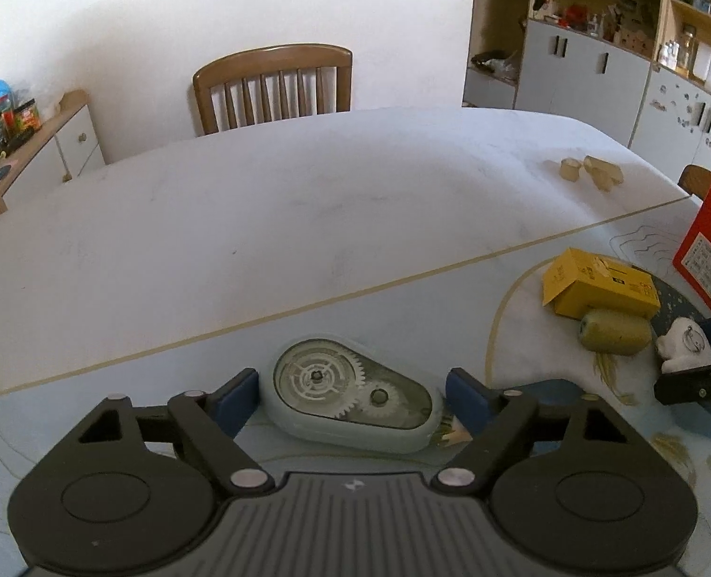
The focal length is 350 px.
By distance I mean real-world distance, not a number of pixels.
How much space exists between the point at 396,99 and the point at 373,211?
42.31 inches

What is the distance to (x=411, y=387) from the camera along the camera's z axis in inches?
5.52

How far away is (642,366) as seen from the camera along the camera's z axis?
166 mm

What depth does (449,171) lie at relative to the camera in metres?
0.316

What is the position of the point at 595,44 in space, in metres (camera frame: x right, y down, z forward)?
(1.482, -1.503, 1.388)

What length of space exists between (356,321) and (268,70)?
37.03 inches

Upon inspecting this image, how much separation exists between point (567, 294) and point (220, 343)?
7.88 inches

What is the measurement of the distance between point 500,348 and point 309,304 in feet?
0.362

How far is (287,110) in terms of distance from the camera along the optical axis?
0.973 metres

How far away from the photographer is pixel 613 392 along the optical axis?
0.156 metres

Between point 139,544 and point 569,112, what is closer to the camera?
point 139,544

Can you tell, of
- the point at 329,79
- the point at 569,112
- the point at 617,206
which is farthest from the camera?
the point at 569,112

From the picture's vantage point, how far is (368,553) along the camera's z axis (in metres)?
0.041

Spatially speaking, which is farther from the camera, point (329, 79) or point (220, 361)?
point (329, 79)

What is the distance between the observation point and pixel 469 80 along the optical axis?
102.08 inches

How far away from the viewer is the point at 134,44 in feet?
2.147

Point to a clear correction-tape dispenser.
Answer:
(351, 400)

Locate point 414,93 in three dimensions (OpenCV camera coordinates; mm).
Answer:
(218, -716, 1137)
